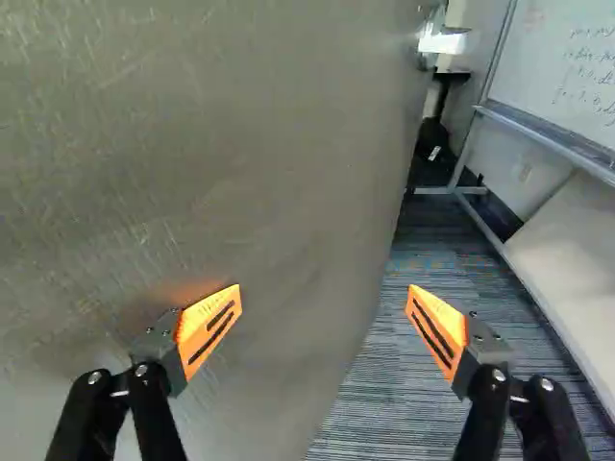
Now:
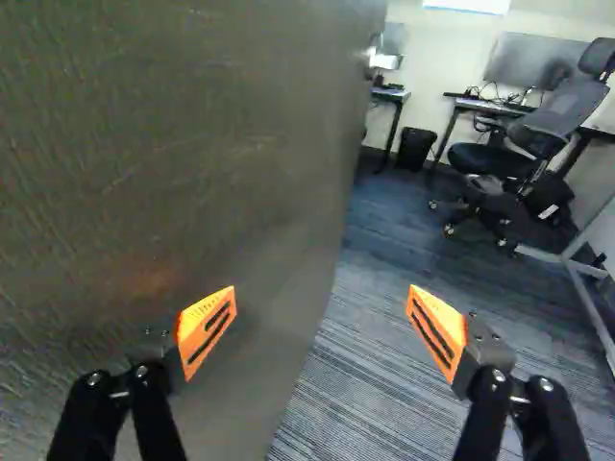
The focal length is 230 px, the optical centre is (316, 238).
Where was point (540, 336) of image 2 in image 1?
[448, 256]
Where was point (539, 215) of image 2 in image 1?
[429, 158]
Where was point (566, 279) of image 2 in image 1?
[456, 203]
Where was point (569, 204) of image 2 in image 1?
[449, 142]
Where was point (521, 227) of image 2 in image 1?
[416, 172]
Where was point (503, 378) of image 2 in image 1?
on the gripper
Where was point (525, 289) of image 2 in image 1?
[429, 222]
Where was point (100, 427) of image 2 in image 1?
on the gripper
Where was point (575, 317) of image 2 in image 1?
[470, 231]
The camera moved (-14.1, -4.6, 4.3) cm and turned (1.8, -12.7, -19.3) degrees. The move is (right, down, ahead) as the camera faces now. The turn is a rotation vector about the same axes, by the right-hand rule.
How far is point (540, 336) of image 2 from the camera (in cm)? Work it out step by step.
Match in image 1: (448, 256)
Lens distortion: too large to triangulate
Estimated depth ≈ 110.1 cm
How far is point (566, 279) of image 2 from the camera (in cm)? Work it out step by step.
Match in image 1: (456, 203)
Lens distortion: too large to triangulate
Estimated depth ≈ 143.0 cm
